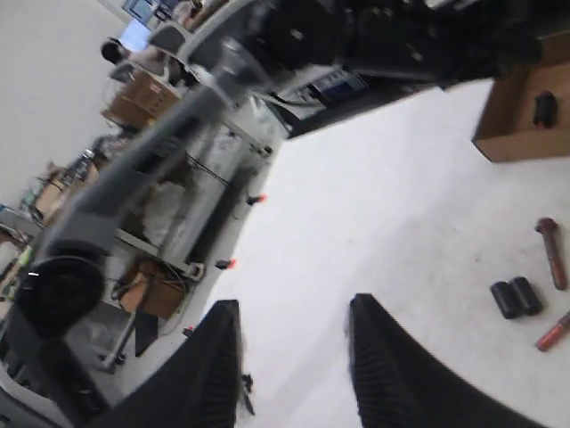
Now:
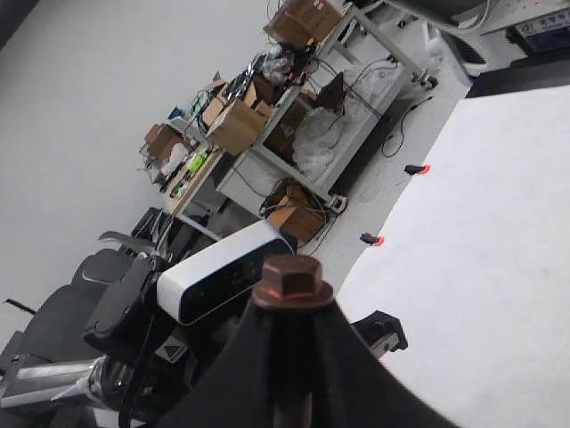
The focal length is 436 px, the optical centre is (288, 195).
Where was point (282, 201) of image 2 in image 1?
[136, 278]
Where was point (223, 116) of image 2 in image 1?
[61, 198]
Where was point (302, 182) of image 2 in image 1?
[156, 255]
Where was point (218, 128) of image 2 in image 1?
[57, 211]
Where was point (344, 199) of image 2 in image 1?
[201, 266]
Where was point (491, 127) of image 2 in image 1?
[307, 158]
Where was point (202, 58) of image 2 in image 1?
[30, 146]
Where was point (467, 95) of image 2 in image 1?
[288, 139]
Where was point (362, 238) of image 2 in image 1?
[220, 266]
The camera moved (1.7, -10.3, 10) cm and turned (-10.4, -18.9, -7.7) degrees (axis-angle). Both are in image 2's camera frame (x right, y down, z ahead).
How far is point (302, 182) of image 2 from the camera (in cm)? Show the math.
Same point in image 1: (156, 255)
Lens distortion: small
Without the rotation = (156, 255) rotated by (10.4, 18.9, 7.7) degrees = (303, 166)
Shift in y = 166 - 182 = -16 px
Pixels from centre = 166 - 195 = -29 px
Depth = (focal length * move down - pixels from centre * move ahead) / shift = (436 * (-10.3) - (-29) * 10) / (-16) = (-4490.8 - (-290)) / (-16) = -4200.8 / (-16) = 262.6 cm
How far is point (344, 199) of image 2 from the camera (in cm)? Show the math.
Same point in image 1: (201, 266)
Lens distortion: small
Without the rotation = (201, 266) rotated by (10.4, 18.9, 7.7) degrees = (343, 183)
Shift in y = 183 - 199 = -16 px
Pixels from centre = 183 - 195 = -12 px
Depth = (focal length * move down - pixels from centre * move ahead) / shift = (436 * (-10.3) - (-12) * 10) / (-16) = (-4490.8 - (-120)) / (-16) = -4370.8 / (-16) = 273.2 cm
